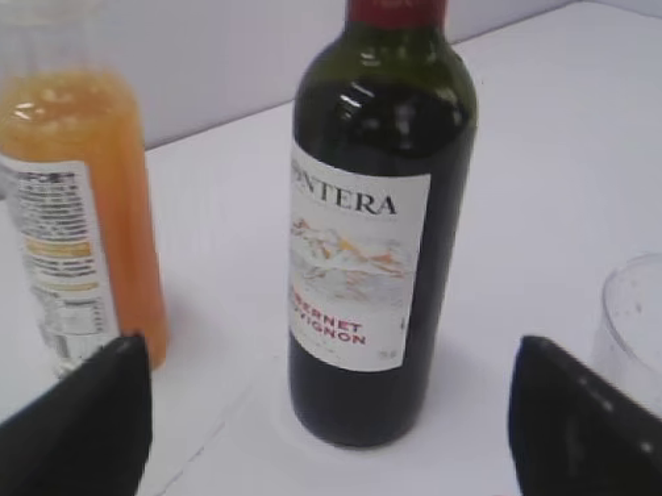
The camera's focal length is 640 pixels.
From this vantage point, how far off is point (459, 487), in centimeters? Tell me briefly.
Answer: Somewhere near 25.1 centimetres.
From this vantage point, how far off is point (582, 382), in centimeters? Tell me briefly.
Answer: Somewhere near 10.1 centimetres.
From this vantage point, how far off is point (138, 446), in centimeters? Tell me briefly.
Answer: Somewhere near 11.4 centimetres.
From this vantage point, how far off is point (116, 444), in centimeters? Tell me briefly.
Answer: Somewhere near 10.4 centimetres.
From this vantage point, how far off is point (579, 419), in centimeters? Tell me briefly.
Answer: Somewhere near 9.4 centimetres.
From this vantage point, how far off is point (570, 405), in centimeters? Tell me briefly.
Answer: Somewhere near 9.6 centimetres.
